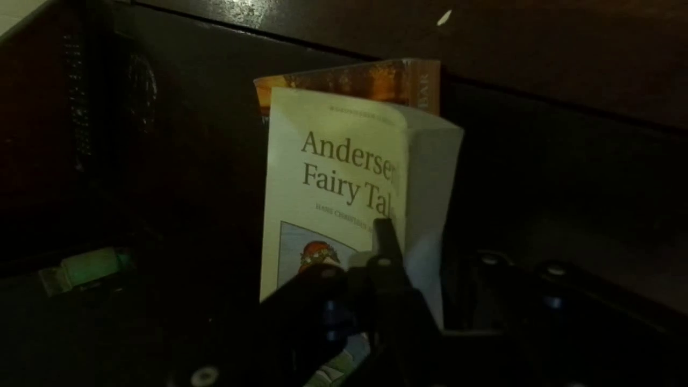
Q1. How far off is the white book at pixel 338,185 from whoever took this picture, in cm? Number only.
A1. 19.9

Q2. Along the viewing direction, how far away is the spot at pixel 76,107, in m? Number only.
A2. 0.454

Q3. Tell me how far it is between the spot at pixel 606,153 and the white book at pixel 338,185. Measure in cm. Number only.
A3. 11.9

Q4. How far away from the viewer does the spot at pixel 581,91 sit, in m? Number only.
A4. 0.168

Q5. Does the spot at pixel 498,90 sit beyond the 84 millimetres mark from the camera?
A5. Yes.

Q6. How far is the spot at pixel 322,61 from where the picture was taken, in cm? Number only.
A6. 25.3

